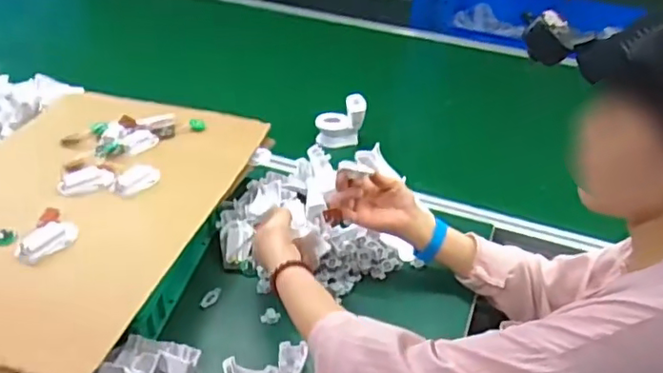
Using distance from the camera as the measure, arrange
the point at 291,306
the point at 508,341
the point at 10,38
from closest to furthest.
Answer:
the point at 508,341 → the point at 291,306 → the point at 10,38

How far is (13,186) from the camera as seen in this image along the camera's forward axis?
0.89 metres

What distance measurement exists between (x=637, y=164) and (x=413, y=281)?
1.410 ft

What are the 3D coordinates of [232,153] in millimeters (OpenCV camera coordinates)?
(-180, -60, 1073)

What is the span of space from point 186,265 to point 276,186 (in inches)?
8.24

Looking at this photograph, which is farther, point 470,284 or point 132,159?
point 132,159

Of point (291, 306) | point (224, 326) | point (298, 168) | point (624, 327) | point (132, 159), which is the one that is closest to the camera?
point (624, 327)

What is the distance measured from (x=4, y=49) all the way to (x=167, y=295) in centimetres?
210.7

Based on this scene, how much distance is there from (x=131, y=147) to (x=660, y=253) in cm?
78.4

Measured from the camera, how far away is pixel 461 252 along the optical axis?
88.1 cm

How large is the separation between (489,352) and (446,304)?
1.207 ft

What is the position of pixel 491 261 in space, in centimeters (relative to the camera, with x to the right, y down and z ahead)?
(23.9, 11.2, 87.9)

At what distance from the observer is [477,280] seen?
2.876 ft

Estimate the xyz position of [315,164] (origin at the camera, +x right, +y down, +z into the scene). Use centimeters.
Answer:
(-2.9, -4.1, 108.7)

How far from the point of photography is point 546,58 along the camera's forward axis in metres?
0.57

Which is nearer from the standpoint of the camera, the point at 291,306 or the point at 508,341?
the point at 508,341

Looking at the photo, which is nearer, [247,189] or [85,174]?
[85,174]

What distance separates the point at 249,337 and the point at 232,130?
395 millimetres

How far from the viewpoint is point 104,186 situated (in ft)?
2.94

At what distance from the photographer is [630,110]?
55.5 centimetres

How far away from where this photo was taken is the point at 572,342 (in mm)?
499

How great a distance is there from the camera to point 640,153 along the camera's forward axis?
56.4 cm

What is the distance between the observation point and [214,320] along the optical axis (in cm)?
85.8
